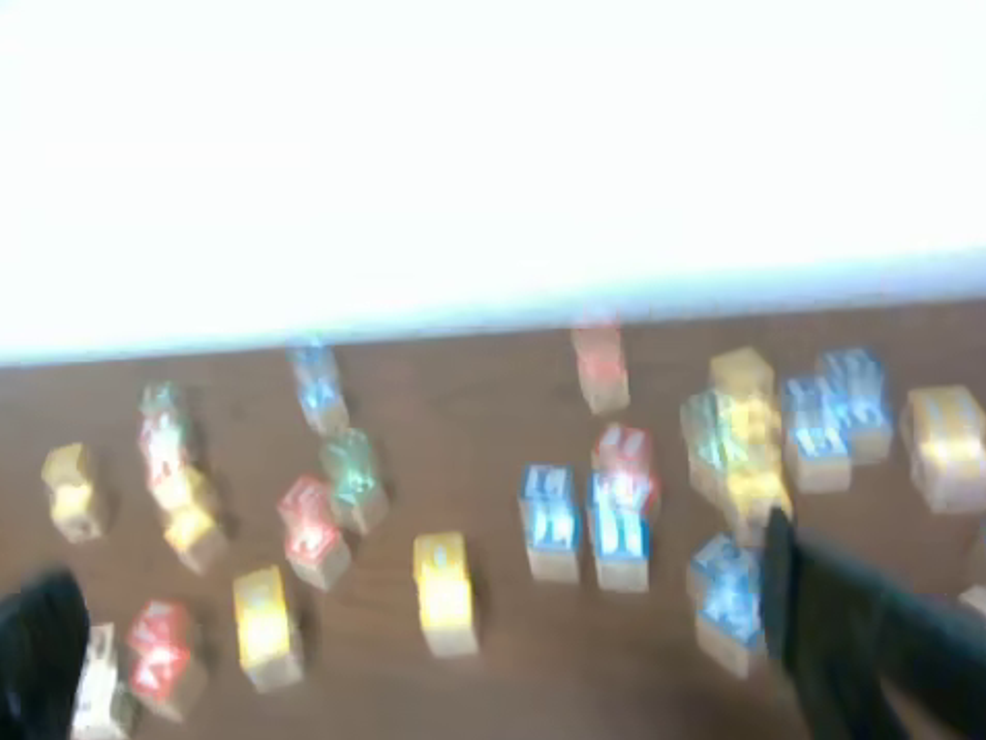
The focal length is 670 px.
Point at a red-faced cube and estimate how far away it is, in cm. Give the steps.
Location: (166, 681)
Endpoints: (139, 660), (196, 698)
Apparent size = sqrt((196 - 139)**2 + (698 - 660)**2) = 69 px
Physical size ~ 4.1 cm
Distance = focal length * physical size / apparent size = 670 * 4.1 / 69 = 39.8 cm
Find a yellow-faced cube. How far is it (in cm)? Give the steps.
Location: (741, 371)
Endpoints: (711, 375), (771, 370)
Apparent size = sqrt((771 - 711)**2 + (375 - 370)**2) = 60 px
Physical size ~ 4.4 cm
Distance = focal length * physical size / apparent size = 670 * 4.4 / 60 = 49.1 cm
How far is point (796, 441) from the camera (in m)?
0.423
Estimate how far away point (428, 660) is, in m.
0.394
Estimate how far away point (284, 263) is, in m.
0.661
